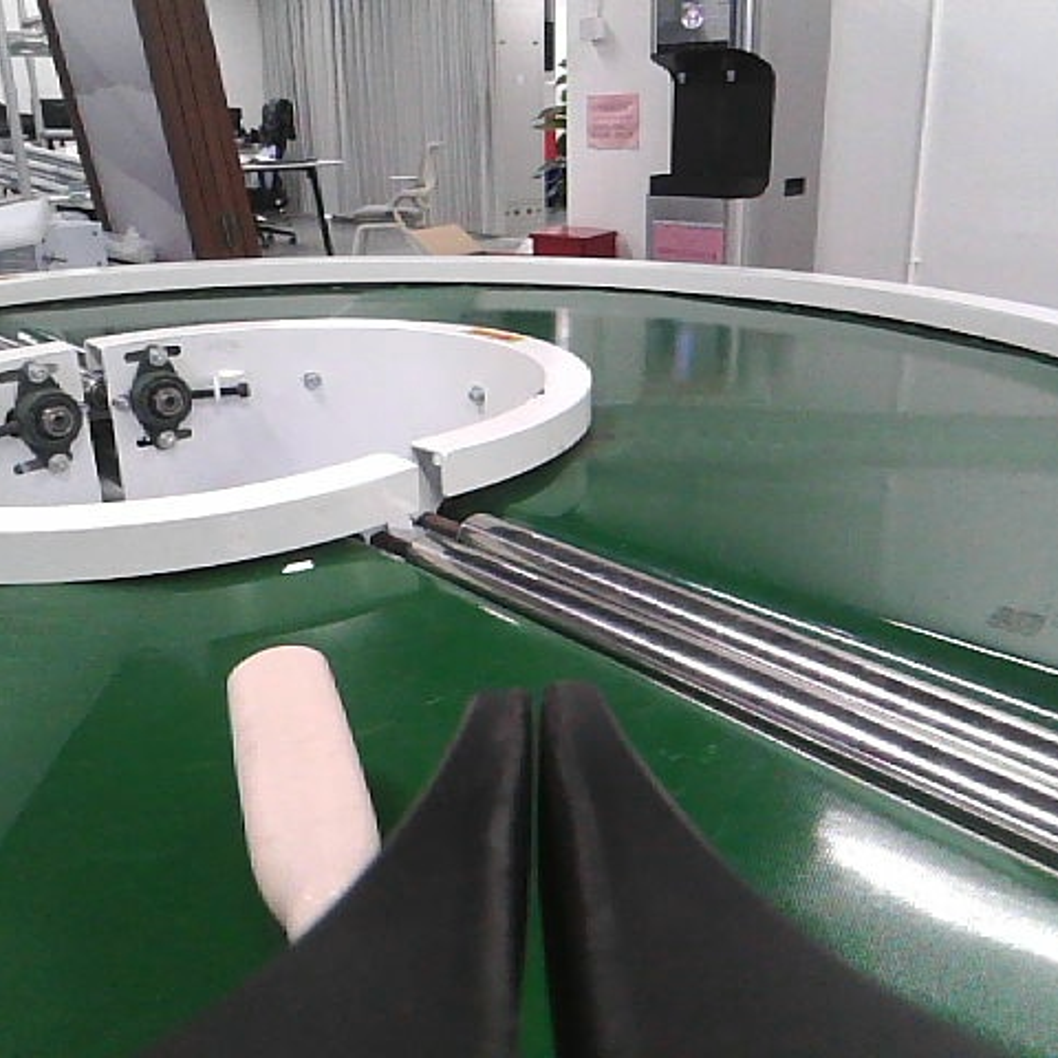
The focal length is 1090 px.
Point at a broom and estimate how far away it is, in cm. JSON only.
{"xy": [303, 783], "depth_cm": 34.2}
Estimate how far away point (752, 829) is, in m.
0.403
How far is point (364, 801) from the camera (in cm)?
33.8
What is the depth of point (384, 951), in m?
0.069
